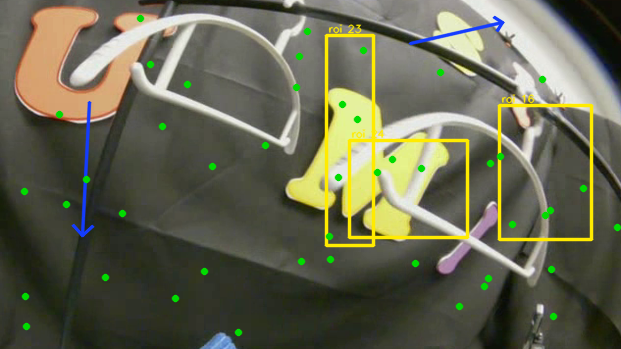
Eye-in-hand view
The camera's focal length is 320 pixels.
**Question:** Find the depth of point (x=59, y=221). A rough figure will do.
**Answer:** around 44 cm

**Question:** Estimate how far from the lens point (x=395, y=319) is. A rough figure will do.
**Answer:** around 76 cm

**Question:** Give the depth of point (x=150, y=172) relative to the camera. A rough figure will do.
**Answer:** around 49 cm

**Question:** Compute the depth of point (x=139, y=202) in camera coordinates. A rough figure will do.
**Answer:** around 49 cm

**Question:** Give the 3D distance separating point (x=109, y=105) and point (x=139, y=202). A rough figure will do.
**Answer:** around 21 cm

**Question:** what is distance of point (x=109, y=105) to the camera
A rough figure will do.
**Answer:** around 45 cm

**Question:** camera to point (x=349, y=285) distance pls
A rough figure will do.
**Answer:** around 68 cm

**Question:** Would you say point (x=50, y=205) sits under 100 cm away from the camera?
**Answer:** yep

